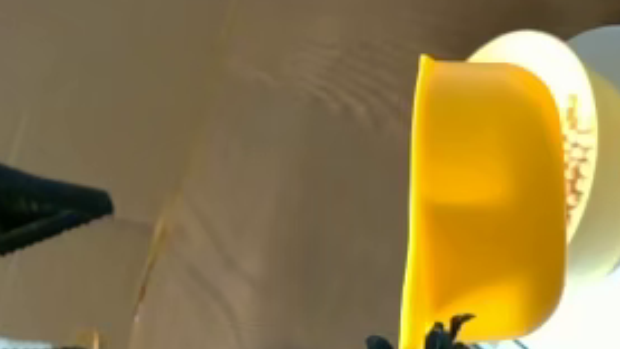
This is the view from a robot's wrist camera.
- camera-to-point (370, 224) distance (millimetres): 553
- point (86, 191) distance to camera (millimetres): 382
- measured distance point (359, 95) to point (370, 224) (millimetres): 127
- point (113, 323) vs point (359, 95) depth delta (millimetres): 479
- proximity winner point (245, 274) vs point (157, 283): point (245, 274)
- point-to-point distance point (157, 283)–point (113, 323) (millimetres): 108
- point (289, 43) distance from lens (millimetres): 811
